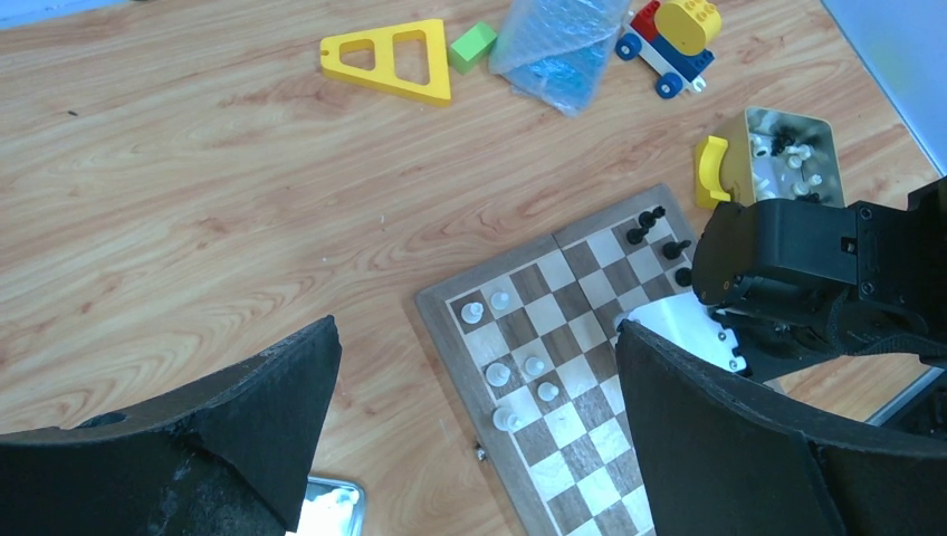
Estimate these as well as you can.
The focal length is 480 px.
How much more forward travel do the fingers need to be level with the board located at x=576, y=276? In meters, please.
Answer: 0.201
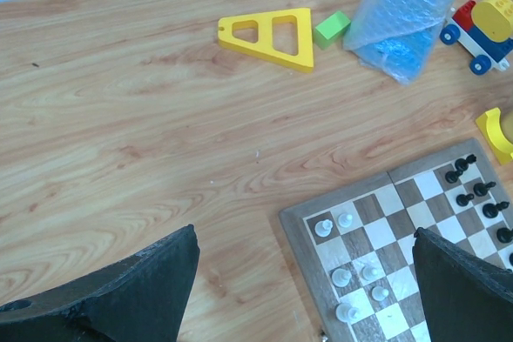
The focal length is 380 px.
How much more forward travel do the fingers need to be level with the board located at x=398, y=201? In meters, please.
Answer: 0.194
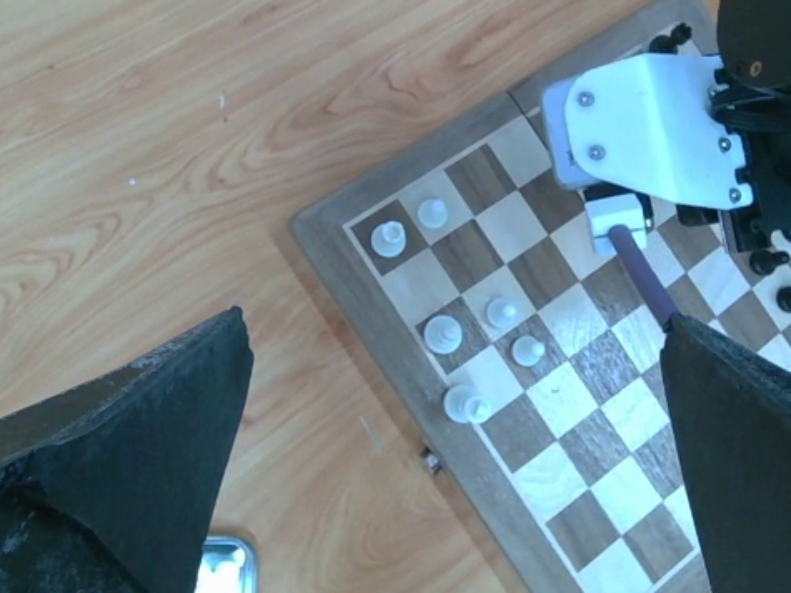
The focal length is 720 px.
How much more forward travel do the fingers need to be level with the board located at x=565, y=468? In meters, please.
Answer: 0.066
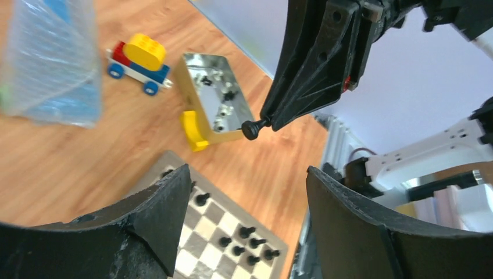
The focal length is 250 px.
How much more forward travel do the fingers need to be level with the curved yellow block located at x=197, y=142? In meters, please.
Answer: 0.211
